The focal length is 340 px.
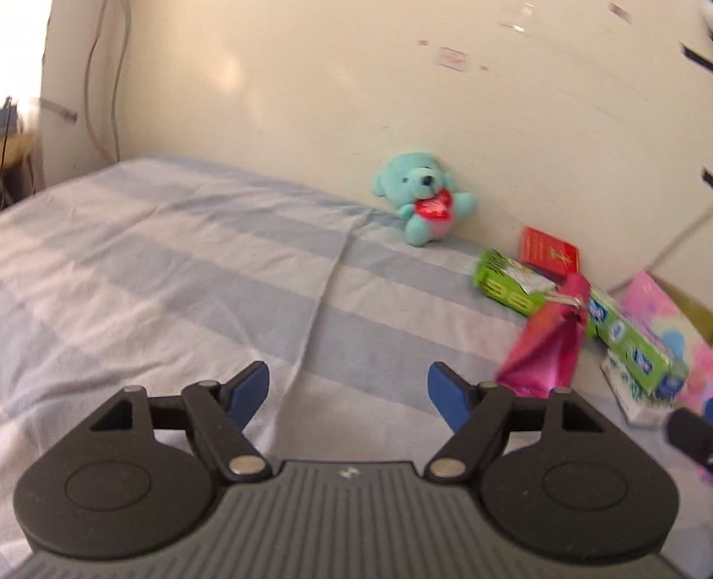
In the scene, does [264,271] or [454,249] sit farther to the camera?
[454,249]

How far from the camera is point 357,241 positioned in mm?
321

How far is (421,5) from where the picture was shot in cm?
28.2

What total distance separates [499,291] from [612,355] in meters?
0.121

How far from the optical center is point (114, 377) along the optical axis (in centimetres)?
13.7

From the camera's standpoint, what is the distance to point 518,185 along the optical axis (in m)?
0.370

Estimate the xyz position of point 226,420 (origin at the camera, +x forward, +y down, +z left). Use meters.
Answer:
(0.075, 0.032, 0.032)

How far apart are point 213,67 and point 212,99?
0.159 ft

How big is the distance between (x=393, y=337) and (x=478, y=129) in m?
0.282

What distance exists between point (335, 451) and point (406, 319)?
11.7 centimetres

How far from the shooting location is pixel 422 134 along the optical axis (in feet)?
1.210

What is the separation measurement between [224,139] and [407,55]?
27.4 cm

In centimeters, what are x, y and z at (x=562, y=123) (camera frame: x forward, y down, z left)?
(31.4, -19.7, -24.7)

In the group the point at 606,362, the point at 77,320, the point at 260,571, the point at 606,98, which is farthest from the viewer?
the point at 606,98

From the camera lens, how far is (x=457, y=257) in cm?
34.8

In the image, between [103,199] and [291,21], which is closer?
[103,199]

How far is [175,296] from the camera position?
198mm

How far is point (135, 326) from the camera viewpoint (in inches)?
6.64

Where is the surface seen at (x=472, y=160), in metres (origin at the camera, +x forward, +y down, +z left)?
(0.370, -0.154, -0.139)

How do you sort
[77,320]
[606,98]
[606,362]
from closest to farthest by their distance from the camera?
[77,320], [606,362], [606,98]

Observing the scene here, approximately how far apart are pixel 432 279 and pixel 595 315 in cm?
17.4

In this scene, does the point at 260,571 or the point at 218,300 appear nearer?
the point at 260,571

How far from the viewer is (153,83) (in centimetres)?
38.9
